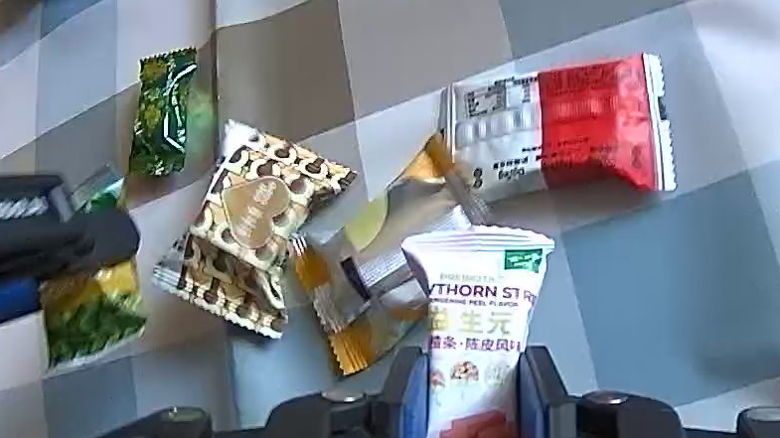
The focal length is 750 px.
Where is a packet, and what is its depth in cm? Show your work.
Location: (518, 134)
Endpoints: (451, 148), (667, 120)
Span in pixels = sqrt((667 - 451)^2 + (148 - 120)^2) = 218 px
Real span: about 7.2 cm
Depth = focal length * real span / span in pixels = 750 * 7.2 / 218 = 24.8 cm
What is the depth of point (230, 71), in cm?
29.5
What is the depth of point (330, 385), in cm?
24.5
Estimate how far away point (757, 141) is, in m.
0.222
